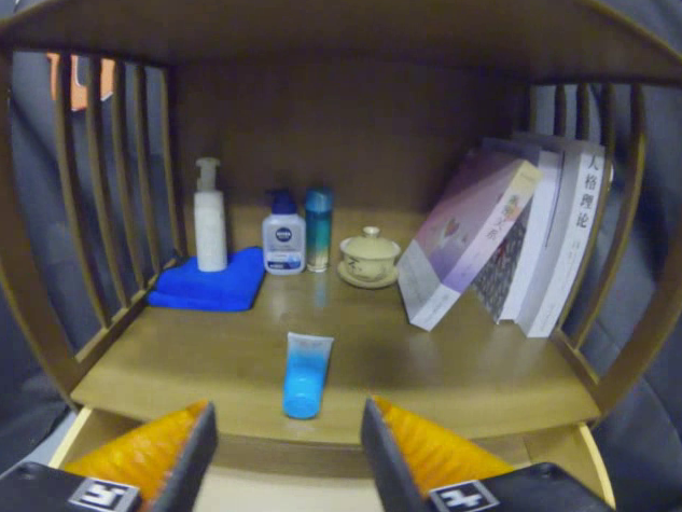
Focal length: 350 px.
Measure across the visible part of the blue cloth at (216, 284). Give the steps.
Physical span ≈ 15.9 cm
Opposite edges: (149, 296), (263, 276)
Apparent span = √((263 - 149)² + (296 - 276)²) = 116 px
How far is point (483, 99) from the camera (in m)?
0.39
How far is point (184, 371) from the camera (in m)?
0.32
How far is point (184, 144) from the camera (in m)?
0.47
